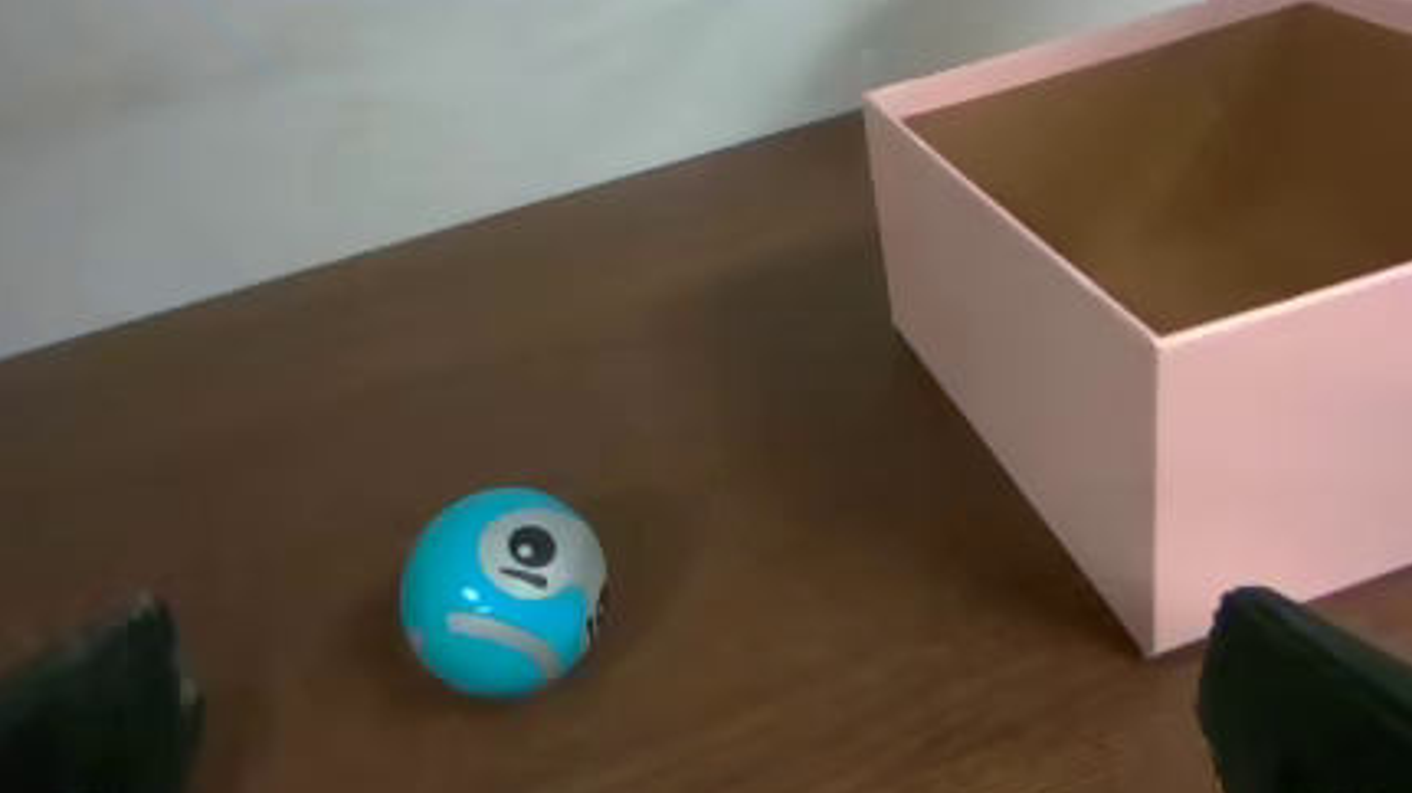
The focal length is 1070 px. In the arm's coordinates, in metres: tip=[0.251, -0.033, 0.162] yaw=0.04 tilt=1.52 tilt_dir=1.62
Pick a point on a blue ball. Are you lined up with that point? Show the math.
Blue ball: pixel (502, 565)
Going straight down, the gripper lands: below the image
Error right in the image ≈ -0.080 m
Error up in the image ≈ 0.147 m
Image right, in the arm's axes = (cos(yaw), sin(yaw)) = (cos(0.04), sin(0.04)) = (0.999, 0.040)
Image up, in the arm's axes = (-sin(yaw), cos(yaw)) = (-0.040, 0.999)
Move = error right × image right + error up × image up = -0.080 × (0.999, 0.040) + 0.147 × (-0.040, 0.999) = (-0.086, 0.144) m
Target = tip + move = (0.251, -0.033) + (-0.086, 0.144) = (0.165, 0.111) m
Length of the move = √((-0.086)² + 0.144²) = 0.168 m
Lined up (within 0.02 m)? 0.168 ≥ 0.02, so no
